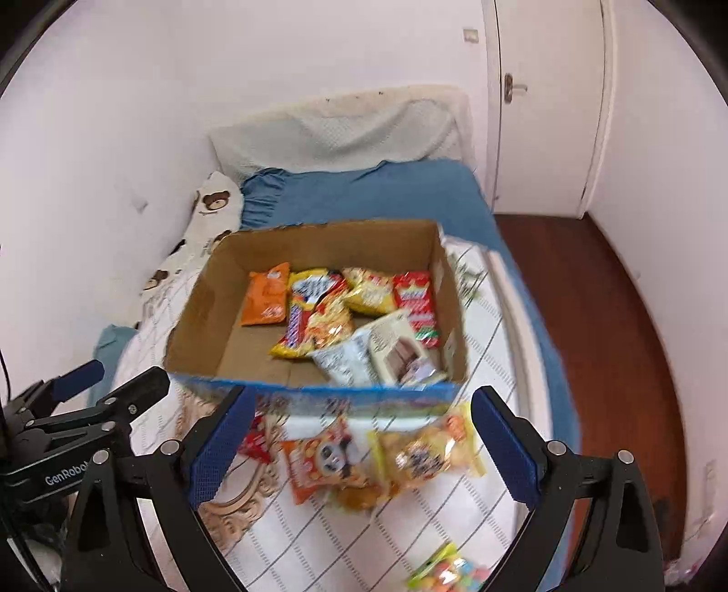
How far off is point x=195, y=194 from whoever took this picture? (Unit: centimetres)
approx. 131.7 centimetres
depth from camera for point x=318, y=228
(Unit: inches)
approx. 14.9 inches
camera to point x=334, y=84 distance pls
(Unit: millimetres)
approx. 1133 millimetres
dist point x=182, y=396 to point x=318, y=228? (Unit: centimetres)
approx. 35.0 centimetres
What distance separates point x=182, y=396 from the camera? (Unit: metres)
approx. 0.380 metres
